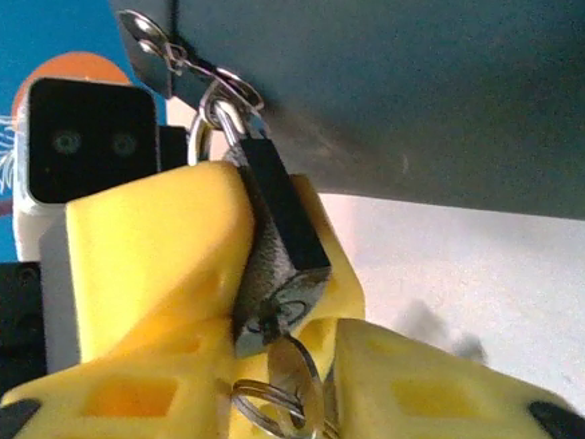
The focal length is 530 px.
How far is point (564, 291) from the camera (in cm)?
17.1
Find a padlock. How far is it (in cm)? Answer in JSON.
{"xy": [287, 271], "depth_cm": 8.1}
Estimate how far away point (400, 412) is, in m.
0.064
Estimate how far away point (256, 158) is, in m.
0.090
